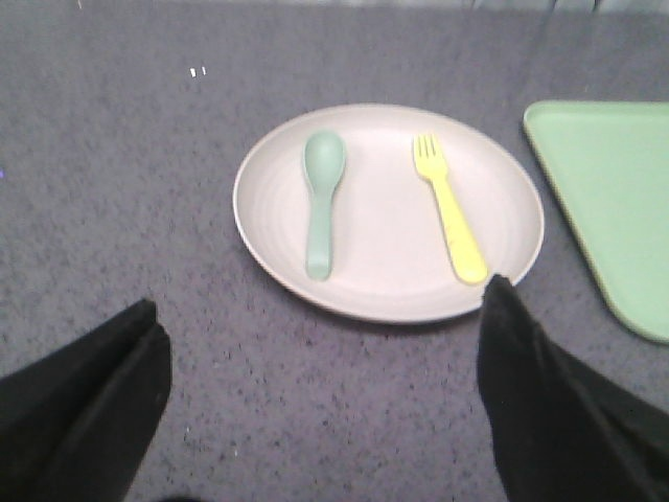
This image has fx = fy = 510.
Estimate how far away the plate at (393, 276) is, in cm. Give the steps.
True size ≈ 21.9 cm
Edge pixels: (233, 194), (543, 233)
Apparent size = √((543 - 233)² + (233 - 194)²) = 312 px
Distance from the camera = focal length · true size / apparent size = 510 · 21.9 / 312 = 35.8 cm
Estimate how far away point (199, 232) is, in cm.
38.2
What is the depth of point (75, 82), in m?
0.508
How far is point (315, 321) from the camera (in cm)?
33.4
